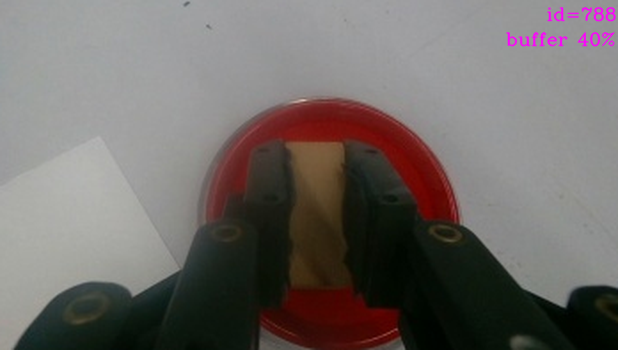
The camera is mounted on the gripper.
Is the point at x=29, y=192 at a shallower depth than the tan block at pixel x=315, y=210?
no
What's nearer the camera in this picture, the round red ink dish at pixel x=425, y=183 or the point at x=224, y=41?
the round red ink dish at pixel x=425, y=183
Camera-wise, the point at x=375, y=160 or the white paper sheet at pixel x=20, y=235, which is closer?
the point at x=375, y=160
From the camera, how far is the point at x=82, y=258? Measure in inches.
approximately 4.6 in
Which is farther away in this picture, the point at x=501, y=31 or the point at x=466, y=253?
the point at x=501, y=31
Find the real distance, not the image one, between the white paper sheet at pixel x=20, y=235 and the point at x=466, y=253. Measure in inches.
approximately 5.0 in
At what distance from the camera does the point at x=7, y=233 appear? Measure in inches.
approximately 4.6 in
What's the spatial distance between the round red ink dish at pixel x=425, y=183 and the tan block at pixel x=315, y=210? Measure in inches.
approximately 1.8 in
